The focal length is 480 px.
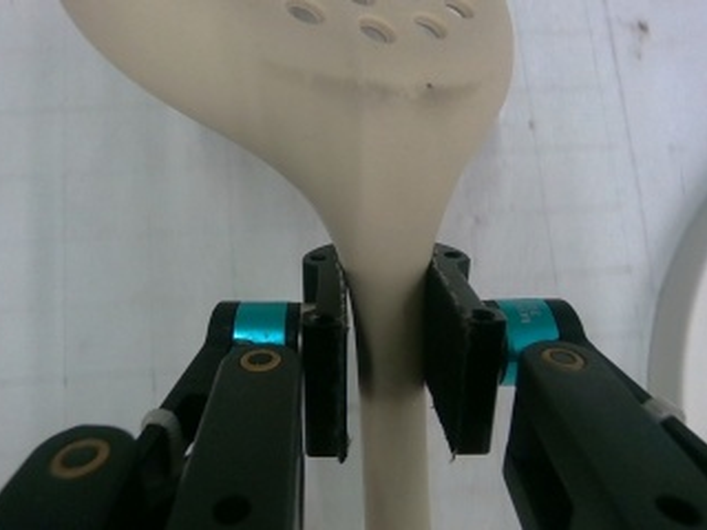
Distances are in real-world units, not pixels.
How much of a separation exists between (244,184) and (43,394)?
8.1 centimetres

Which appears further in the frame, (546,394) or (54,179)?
(54,179)

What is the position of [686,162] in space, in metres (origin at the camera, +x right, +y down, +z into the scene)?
(0.105, -0.033, 0.156)

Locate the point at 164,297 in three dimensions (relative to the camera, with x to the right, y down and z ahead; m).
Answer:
(-0.054, 0.009, 0.135)

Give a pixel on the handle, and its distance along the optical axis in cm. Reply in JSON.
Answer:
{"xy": [394, 332], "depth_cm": 9.1}

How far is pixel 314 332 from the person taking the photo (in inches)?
2.78

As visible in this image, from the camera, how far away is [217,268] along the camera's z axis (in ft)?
0.451

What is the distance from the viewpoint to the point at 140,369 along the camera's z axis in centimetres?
13.2

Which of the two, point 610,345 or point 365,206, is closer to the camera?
point 365,206

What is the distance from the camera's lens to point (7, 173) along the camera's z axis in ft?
0.446

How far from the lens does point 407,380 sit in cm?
9.2

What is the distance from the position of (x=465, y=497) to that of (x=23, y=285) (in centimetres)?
13.8

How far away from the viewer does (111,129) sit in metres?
0.140

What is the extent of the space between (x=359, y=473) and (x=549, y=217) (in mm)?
94

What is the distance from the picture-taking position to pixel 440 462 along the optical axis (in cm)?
13.5

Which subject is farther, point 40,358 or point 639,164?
point 639,164

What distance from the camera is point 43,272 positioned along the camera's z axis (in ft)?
0.436
